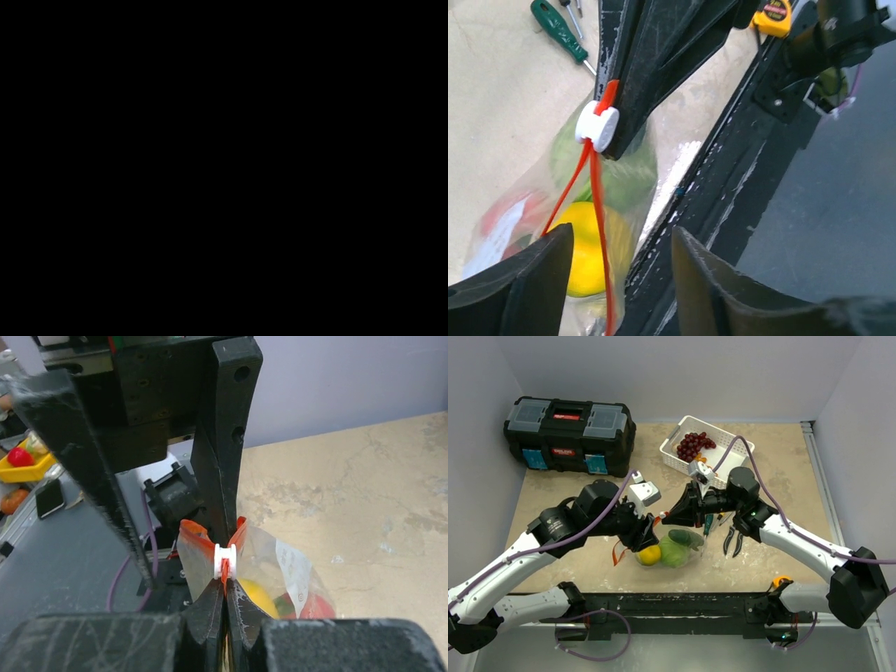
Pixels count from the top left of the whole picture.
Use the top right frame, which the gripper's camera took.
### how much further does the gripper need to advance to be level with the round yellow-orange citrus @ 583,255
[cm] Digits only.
3

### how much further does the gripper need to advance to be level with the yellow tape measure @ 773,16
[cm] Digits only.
39

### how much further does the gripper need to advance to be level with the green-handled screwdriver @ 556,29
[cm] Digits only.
30

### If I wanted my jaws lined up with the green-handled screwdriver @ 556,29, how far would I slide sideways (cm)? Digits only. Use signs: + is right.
-9

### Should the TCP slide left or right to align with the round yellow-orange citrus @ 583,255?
left

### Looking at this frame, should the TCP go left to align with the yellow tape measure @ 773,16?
no

